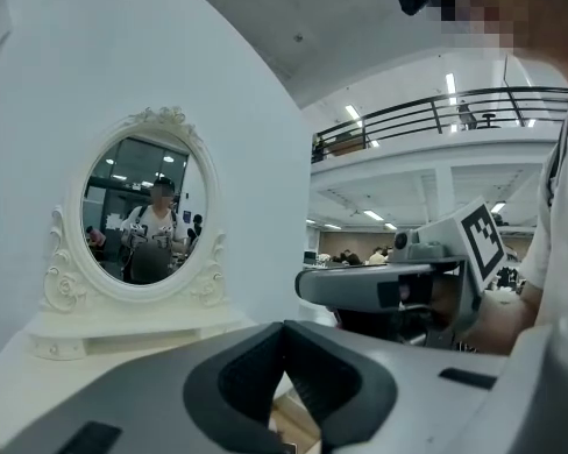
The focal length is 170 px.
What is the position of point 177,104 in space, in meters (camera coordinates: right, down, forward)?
(-0.407, -0.480, 0.543)

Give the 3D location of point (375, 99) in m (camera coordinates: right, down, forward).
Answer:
(2.404, -3.378, 3.803)

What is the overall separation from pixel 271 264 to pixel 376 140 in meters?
2.92

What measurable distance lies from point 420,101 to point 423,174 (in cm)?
138.5

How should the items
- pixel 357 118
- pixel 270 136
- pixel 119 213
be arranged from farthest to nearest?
pixel 357 118, pixel 270 136, pixel 119 213

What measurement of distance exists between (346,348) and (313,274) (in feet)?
0.22

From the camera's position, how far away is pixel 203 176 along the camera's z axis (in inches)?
26.47

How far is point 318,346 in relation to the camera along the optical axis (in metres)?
0.07

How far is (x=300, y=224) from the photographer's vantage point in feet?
3.72

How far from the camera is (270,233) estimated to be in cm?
93.0

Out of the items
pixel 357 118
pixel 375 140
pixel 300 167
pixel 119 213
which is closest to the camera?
pixel 119 213

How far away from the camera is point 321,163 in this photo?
128.98 inches

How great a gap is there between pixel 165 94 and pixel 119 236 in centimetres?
55.2

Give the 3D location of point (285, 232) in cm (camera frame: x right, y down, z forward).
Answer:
(1.0, 3.0, 102.0)

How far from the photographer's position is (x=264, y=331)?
9.1cm

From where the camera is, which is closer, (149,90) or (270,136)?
(149,90)

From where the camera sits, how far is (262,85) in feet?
2.91

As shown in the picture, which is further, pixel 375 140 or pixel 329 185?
pixel 329 185

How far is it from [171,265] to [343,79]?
464.5 cm

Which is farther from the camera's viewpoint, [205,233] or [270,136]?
[270,136]

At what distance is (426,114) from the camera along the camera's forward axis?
2.26 meters

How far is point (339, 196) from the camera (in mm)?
4058

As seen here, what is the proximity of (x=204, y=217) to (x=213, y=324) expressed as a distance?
41.8 cm
